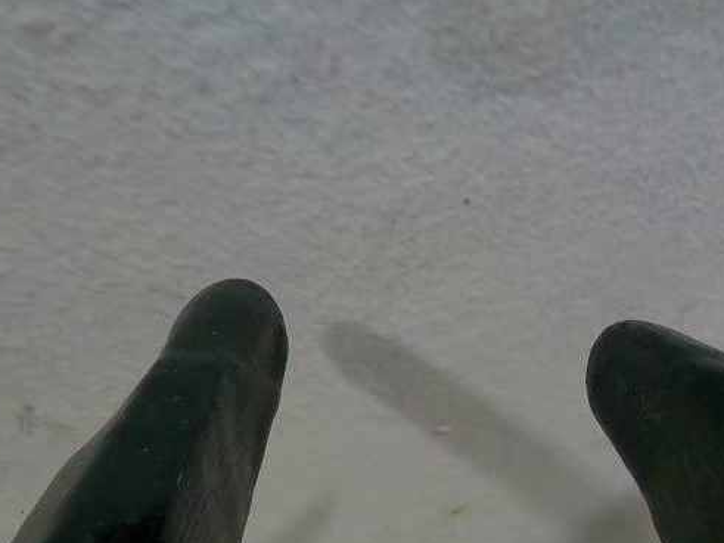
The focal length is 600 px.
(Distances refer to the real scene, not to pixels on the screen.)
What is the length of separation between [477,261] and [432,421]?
5.8 centimetres

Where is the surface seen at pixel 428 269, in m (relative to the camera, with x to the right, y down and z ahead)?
(0.015, 0.000, 0.131)

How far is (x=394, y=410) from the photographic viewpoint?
0.16m

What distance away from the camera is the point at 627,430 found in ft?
0.30

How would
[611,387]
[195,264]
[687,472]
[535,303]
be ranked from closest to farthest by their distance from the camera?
1. [687,472]
2. [611,387]
3. [195,264]
4. [535,303]

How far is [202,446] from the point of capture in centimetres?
6.5

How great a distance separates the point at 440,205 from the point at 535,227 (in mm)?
24

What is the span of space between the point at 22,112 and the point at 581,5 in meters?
0.09

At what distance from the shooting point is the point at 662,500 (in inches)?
3.12

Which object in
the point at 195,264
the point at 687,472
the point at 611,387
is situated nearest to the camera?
the point at 687,472

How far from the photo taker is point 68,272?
0.11 meters

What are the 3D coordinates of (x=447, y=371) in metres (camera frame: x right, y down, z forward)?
(0.023, 0.026, 0.156)

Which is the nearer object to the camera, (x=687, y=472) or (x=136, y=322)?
(x=687, y=472)

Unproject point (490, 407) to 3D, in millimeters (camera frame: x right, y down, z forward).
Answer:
(37, 40, 170)

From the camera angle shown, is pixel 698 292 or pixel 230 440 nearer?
pixel 230 440

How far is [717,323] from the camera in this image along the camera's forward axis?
0.17 m

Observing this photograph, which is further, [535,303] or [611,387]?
[535,303]

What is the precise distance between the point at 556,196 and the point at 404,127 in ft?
0.12

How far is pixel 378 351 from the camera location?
146mm

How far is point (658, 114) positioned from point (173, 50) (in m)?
0.09

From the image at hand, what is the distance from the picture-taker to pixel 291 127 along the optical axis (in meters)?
0.10

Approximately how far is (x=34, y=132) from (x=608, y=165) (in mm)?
103

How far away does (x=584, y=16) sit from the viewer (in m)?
0.10
